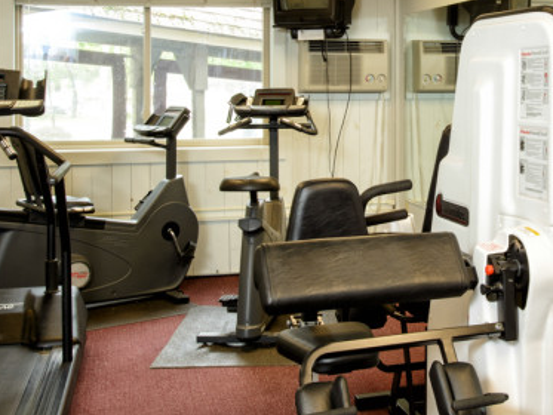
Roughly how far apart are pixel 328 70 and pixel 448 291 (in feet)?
13.1

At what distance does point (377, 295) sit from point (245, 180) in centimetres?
214

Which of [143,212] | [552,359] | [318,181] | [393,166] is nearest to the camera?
[552,359]

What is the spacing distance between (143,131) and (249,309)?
1545mm

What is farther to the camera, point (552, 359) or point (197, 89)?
point (197, 89)

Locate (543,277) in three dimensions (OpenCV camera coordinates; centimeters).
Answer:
(70, 18, 192)

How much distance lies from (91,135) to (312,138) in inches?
65.3

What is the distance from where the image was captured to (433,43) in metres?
5.49

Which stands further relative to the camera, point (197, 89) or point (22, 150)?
point (197, 89)

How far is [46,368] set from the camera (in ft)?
11.4

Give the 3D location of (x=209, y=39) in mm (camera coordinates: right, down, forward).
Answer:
(-513, -1308, 5839)

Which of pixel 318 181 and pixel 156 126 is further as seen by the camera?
pixel 156 126

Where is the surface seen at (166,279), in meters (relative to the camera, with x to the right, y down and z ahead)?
(-0.73, 0.48, 5.20)

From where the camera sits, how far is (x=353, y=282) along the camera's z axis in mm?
1956

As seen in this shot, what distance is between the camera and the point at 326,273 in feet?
6.44

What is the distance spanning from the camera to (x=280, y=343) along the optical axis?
98.9 inches

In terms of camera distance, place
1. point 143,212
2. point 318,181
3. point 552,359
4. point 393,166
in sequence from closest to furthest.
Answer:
point 552,359
point 318,181
point 143,212
point 393,166

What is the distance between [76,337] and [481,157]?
2.32 metres

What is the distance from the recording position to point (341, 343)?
1934 millimetres

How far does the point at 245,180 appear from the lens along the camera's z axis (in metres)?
4.03

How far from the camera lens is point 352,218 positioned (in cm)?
286

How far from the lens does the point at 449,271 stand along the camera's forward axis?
2028 millimetres

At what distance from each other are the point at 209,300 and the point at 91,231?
95 centimetres
